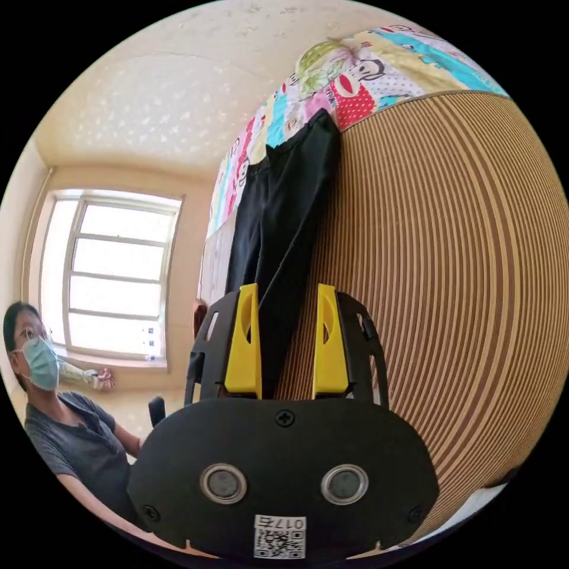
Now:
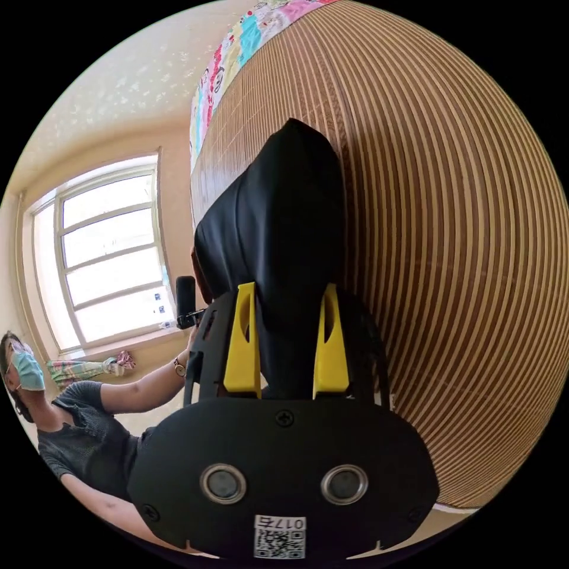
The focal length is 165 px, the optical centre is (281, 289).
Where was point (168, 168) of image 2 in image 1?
[187, 217]
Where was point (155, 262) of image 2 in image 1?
[156, 299]
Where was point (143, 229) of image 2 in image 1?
[152, 265]
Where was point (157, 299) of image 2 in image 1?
[150, 332]
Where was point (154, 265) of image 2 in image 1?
[154, 300]
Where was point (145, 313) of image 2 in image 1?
[135, 341]
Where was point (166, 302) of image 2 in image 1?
[157, 338]
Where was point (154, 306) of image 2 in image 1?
[145, 338]
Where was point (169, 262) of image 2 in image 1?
[169, 304]
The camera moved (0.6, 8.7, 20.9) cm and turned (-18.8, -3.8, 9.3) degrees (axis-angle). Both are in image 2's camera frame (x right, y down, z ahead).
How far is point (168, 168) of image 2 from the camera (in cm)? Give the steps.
In image 1: (187, 217)
Lens distortion: too large to triangulate
Estimated depth: about 116.9 cm
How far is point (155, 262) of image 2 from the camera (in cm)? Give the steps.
In image 1: (156, 299)
Lens distortion: too large to triangulate
Estimated depth: about 149.6 cm
